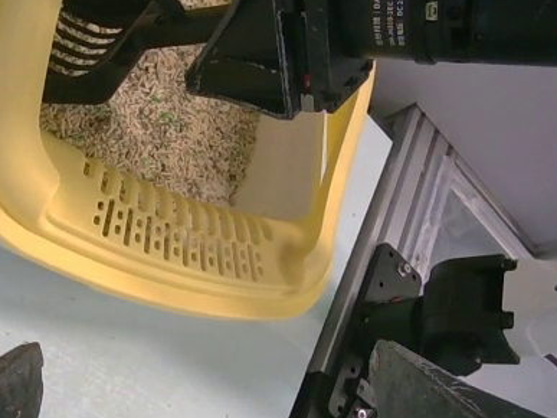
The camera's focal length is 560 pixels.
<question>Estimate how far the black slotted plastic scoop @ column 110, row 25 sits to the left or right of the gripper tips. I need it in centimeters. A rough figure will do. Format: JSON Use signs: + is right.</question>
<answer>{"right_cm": -6}</answer>
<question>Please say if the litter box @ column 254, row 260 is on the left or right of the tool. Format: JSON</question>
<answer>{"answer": "right"}</answer>
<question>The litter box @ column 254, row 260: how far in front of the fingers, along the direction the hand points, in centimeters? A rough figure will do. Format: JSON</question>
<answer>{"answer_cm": 16}</answer>
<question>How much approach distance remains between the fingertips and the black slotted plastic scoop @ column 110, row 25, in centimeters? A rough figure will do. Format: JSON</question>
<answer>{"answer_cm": 27}</answer>
